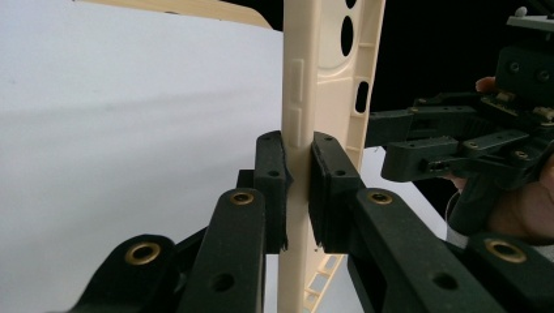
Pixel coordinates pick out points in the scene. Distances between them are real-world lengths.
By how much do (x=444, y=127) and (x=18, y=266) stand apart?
0.928 ft

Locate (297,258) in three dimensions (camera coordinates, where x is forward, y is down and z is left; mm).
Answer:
(103, 37, -7)

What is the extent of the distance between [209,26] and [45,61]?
0.234 meters

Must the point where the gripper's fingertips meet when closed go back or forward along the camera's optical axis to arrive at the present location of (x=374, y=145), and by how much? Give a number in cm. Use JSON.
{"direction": "forward", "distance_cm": 8.9}

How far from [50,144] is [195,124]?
0.123m

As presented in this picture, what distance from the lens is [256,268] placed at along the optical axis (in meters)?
0.050

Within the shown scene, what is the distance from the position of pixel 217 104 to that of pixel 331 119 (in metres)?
0.218

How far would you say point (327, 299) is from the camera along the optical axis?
0.873ft

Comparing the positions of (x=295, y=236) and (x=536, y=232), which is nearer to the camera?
(x=295, y=236)

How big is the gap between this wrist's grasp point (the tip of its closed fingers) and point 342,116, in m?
0.053

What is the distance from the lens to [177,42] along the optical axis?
1.156 feet

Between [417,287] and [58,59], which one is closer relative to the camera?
[417,287]

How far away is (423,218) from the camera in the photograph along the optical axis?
18.26 inches

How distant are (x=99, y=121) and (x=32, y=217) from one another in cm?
9.0

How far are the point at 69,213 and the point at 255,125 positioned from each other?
21.1 centimetres

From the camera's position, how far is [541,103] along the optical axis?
181 mm

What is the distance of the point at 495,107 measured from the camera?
0.193 meters

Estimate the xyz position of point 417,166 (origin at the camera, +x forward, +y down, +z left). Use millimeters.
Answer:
(161, 6, -80)

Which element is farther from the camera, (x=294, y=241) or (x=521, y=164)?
(x=521, y=164)

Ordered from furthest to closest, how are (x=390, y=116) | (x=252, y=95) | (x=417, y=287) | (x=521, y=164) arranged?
(x=252, y=95) > (x=390, y=116) > (x=521, y=164) > (x=417, y=287)

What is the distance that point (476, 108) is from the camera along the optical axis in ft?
0.676

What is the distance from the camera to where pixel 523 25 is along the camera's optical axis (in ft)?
0.578

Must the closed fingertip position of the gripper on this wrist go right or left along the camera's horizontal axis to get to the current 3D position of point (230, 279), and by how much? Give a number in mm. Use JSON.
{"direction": "left", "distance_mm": 18}

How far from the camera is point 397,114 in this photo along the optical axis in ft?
0.649

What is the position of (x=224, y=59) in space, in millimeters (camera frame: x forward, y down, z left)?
(391, -135, 73)

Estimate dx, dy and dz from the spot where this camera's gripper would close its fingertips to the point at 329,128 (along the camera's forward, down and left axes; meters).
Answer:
(0.030, -0.016, -0.017)

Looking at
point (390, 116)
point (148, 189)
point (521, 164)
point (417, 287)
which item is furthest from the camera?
point (148, 189)
